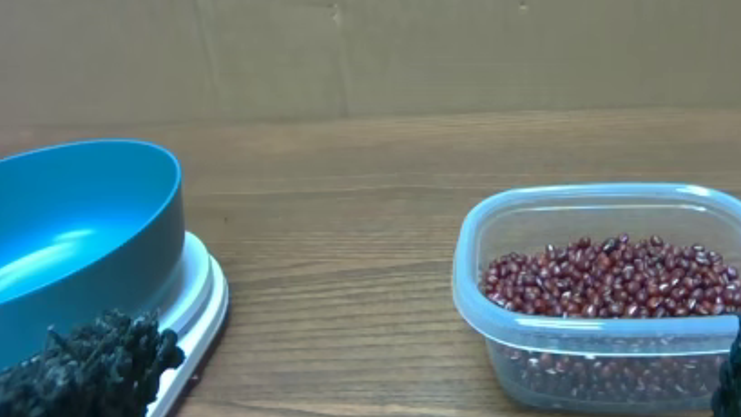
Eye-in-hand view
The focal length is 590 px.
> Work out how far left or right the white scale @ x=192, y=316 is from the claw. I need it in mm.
Left by 148 millimeters.
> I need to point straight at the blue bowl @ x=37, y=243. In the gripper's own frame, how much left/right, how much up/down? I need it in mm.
Left by 266 millimeters, down by 148 millimeters.
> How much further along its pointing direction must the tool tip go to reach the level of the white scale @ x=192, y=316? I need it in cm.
19.0 centimeters.
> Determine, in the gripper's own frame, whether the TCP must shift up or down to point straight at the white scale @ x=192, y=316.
Down.
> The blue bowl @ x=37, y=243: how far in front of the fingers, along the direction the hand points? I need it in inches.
9.4 inches.
